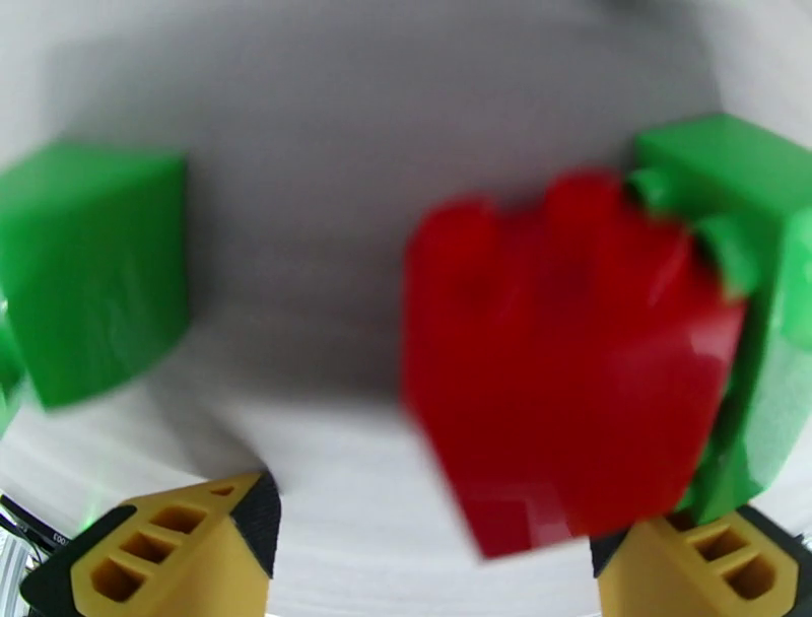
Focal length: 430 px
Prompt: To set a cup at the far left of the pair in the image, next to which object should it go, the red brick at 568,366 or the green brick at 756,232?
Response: the red brick

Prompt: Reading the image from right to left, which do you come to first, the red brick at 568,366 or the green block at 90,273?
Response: the red brick

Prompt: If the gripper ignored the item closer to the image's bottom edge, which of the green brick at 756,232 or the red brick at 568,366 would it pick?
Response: the green brick

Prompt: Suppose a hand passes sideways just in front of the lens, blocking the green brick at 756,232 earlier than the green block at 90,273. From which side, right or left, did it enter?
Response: right

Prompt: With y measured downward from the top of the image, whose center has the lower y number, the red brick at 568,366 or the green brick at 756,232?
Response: the green brick

